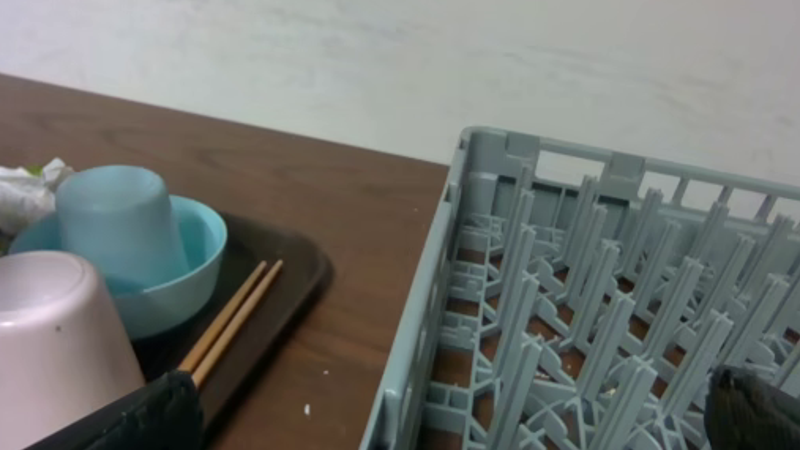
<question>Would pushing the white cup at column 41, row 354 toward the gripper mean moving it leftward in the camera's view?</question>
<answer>no</answer>
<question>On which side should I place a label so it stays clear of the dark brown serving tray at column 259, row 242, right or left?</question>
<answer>right</answer>
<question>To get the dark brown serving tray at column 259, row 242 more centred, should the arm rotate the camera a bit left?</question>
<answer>yes</answer>
